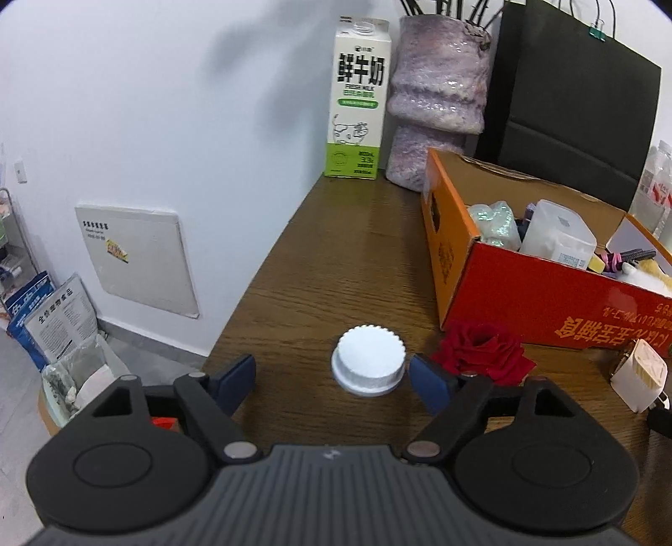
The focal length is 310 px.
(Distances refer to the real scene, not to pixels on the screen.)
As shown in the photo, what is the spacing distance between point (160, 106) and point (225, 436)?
667 millimetres

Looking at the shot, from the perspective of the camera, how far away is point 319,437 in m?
0.141

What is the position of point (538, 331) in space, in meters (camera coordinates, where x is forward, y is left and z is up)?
(0.183, -0.143, -0.035)

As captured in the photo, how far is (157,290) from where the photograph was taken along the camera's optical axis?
81.0cm

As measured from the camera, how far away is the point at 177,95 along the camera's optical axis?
0.479 meters

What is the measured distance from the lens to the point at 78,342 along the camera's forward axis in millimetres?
894

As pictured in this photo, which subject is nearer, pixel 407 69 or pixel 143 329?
pixel 407 69

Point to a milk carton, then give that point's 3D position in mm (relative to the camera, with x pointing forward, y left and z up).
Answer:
[357, 97], at (354, -31, 237)

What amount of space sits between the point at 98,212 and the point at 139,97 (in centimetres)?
37.3

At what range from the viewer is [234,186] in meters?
0.583

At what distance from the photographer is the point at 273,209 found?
0.599 m

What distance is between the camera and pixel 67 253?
0.834m

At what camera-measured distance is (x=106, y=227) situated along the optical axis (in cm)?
70.4

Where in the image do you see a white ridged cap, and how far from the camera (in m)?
(368,364), 0.160 m

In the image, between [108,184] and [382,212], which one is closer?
[382,212]

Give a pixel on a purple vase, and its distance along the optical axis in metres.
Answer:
(437, 105), 0.317 metres

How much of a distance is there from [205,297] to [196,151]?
396mm

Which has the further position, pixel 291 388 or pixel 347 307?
pixel 347 307

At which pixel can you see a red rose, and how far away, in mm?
(483,353), 148 mm

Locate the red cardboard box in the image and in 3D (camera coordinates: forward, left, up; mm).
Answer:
(525, 294), at (166, -117, -8)

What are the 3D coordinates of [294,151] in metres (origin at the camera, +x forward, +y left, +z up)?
(0.519, 0.068, 0.229)

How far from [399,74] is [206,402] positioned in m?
0.404
